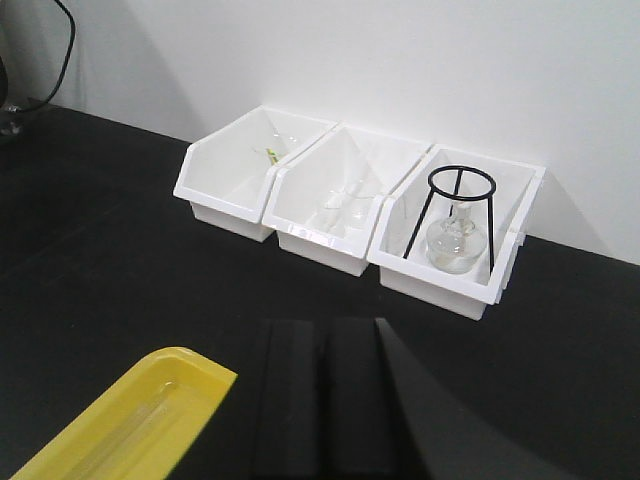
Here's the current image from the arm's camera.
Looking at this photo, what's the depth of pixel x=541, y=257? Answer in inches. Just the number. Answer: 27
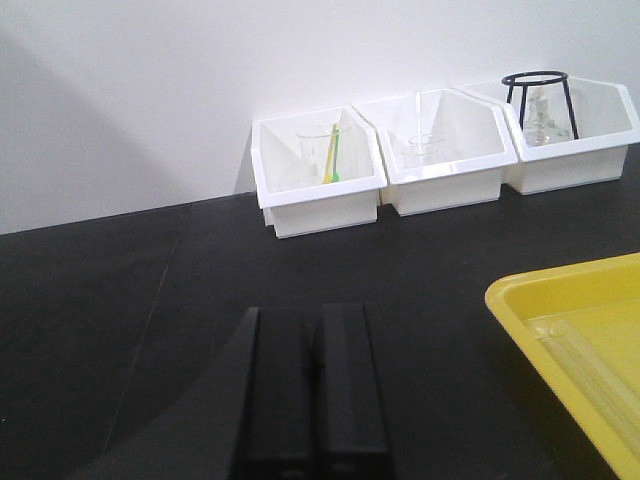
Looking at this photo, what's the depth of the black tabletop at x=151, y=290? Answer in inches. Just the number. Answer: 22
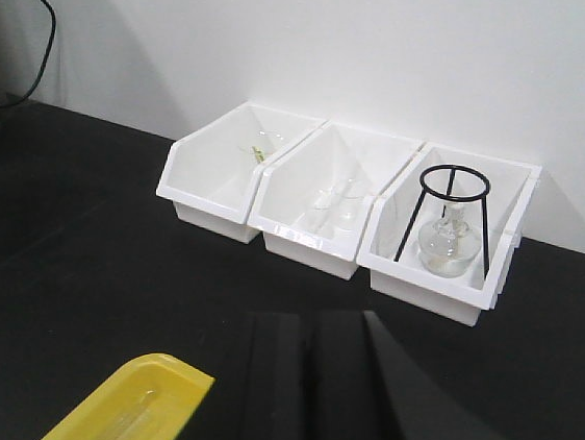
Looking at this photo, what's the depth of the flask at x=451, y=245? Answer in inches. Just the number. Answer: 26
